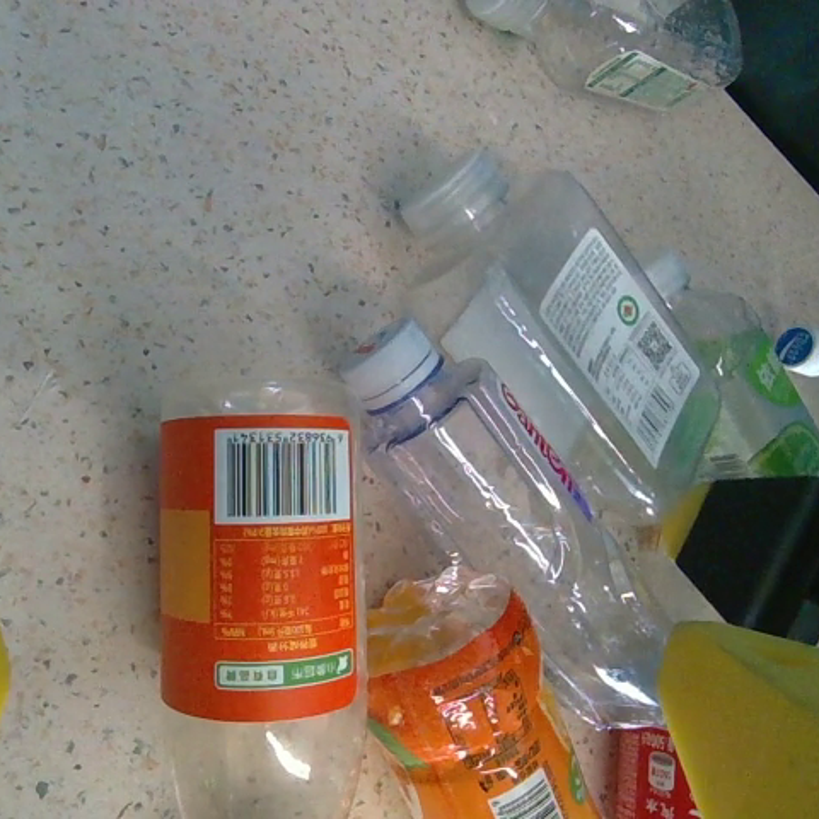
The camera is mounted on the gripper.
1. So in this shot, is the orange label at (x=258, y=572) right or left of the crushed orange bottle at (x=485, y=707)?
left
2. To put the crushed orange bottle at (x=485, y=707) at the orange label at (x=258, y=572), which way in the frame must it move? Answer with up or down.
up
